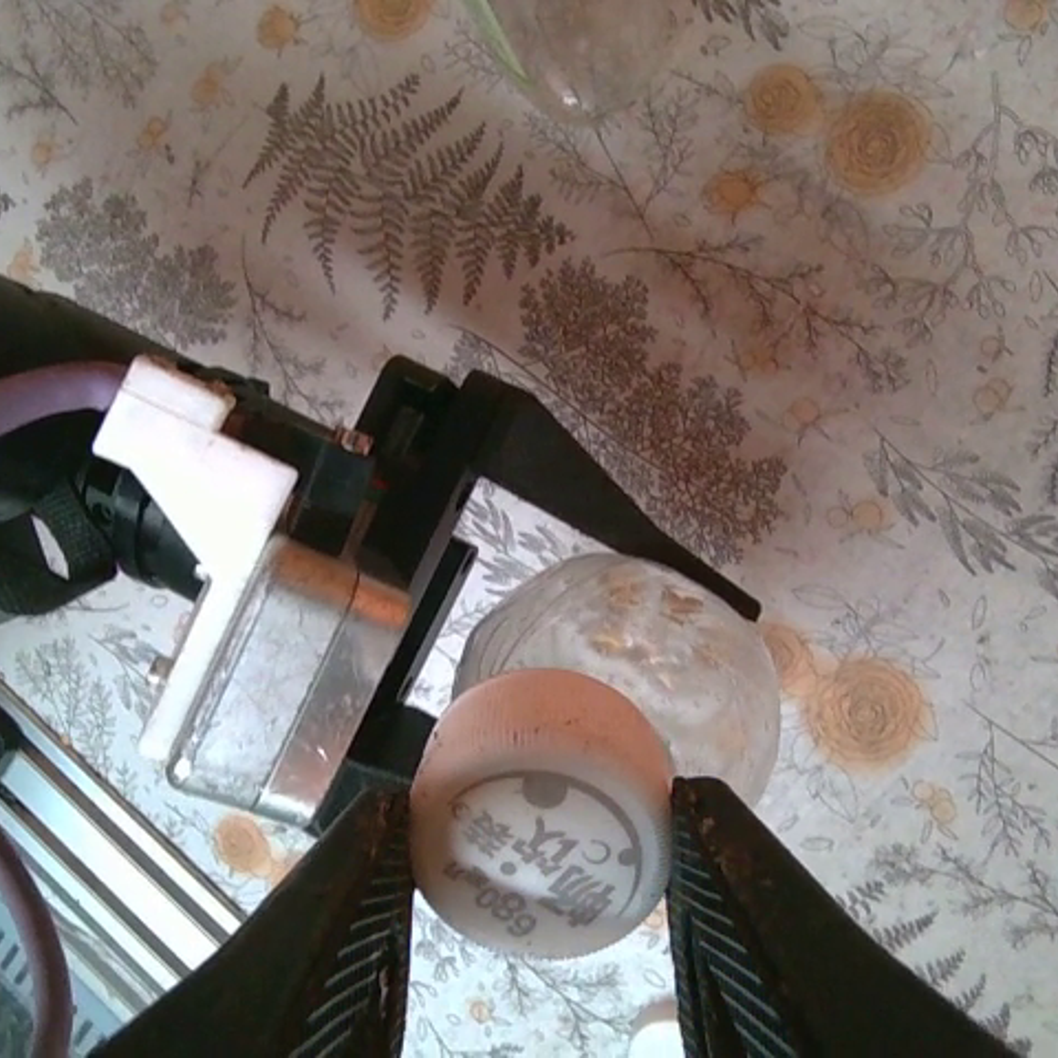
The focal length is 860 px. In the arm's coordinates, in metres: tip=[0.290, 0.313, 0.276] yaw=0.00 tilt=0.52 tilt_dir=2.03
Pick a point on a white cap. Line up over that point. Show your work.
White cap: pixel (541, 794)
Going straight down, the gripper lands at: (539, 824)
Gap right in the image ~ 0.001 m
Gap up in the image ~ 0.004 m
Image right, in the arm's axes = (cos(yaw), sin(yaw)) = (cos(0.00), sin(0.00)) = (1.000, 0.000)
Image up, in the arm's axes = (-sin(yaw), cos(yaw)) = (0.000, 1.000)
Move = gap right * image right + gap up * image up = 0.001 * (1.000, 0.000) + 0.004 * (0.000, 1.000) = (0.001, 0.004) m
Target = tip + move = (0.290, 0.313) + (0.001, 0.004) = (0.291, 0.317) m
Length of the move = sqrt(0.001**2 + 0.004**2) = 0.004 m
Lined up already (within 0.02 m)? 0.004 < 0.02, so yes
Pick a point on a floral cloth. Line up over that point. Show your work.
Floral cloth: pixel (873, 303)
Going straight down, the gripper lands at: (539, 824)
Gap right in the image ~ 0.071 m
Gap up in the image ~ 0.119 m
Image right, in the arm's axes = (cos(yaw), sin(yaw)) = (cos(0.00), sin(0.00)) = (1.000, 0.000)
Image up, in the arm's axes = (-sin(yaw), cos(yaw)) = (0.000, 1.000)
Move = gap right * image right + gap up * image up = 0.071 * (1.000, 0.000) + 0.119 * (0.000, 1.000) = (0.071, 0.119) m
Target = tip + move = (0.290, 0.313) + (0.071, 0.119) = (0.361, 0.432) m
Length of the move = sqrt(0.071**2 + 0.119**2) = 0.139 m
Lined up already (within 0.02 m)? 0.139 >= 0.02, so no
